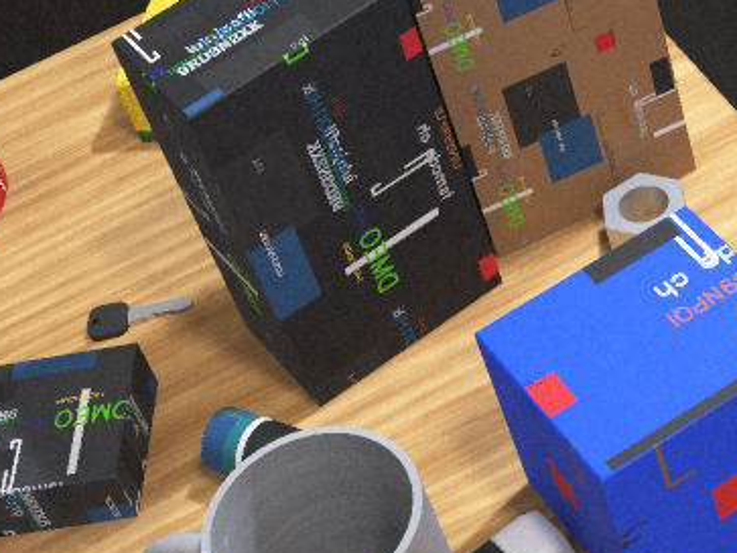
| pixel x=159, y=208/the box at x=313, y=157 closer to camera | The box at x=313, y=157. |
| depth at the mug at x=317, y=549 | 723 mm. |
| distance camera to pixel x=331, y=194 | 757 mm. |
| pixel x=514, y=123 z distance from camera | 798 mm. |
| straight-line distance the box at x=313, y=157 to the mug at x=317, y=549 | 140 mm. |
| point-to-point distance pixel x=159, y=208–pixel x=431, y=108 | 203 mm. |
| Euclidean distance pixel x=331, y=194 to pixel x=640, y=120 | 140 mm. |
